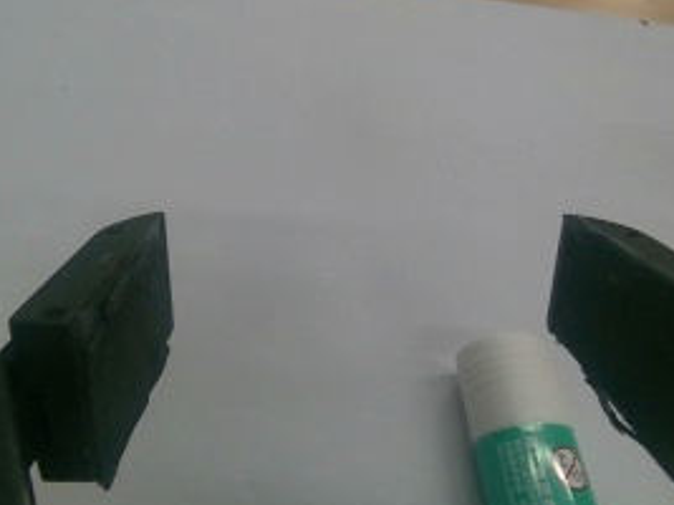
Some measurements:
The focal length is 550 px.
Prompt: Which one's nearer, the spot at pixel column 384, row 463 or the spot at pixel column 228, row 114?
Response: the spot at pixel column 384, row 463

Prompt: What's the distance between the spot at pixel column 384, row 463 and the spot at pixel column 46, row 243?
Response: 12.3cm

Prompt: In this picture, how far from the camera is the spot at pixel column 243, row 271?
Response: 17.9cm

Prompt: Which would the camera see as farther away: the spot at pixel column 465, row 385 or the spot at pixel column 137, row 208?
Response: the spot at pixel column 137, row 208

